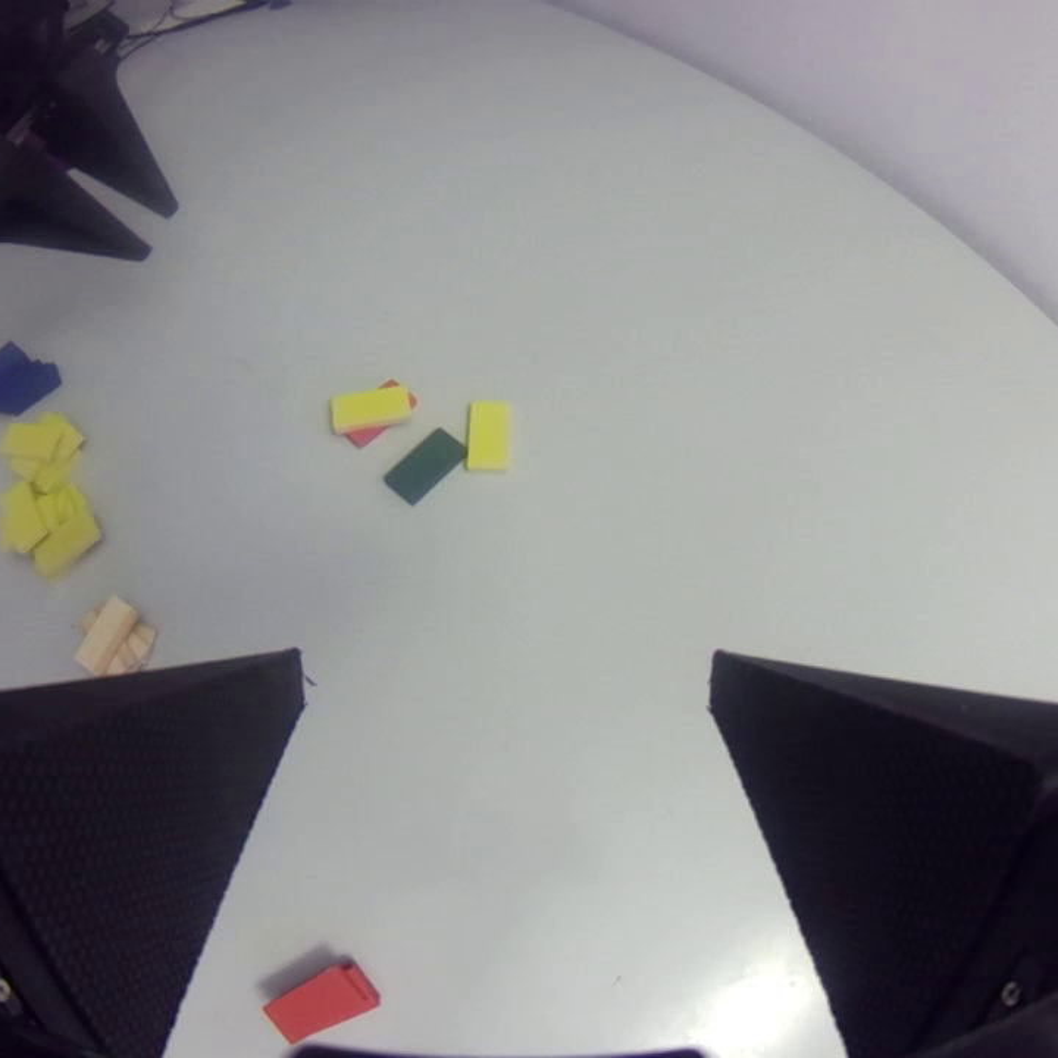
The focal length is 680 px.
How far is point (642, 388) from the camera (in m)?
0.377
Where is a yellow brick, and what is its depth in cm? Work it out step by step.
Position in the image: (373, 406)
Endpoints: (332, 415), (408, 401)
Apparent size = √((408 - 332)² + (415 - 401)²) = 77 px
Physical size ≈ 4.2 cm
Distance = focal length · physical size / apparent size = 680 · 4.2 / 77 = 37.1 cm
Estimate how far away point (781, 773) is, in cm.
8.7
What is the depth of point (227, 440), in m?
0.354
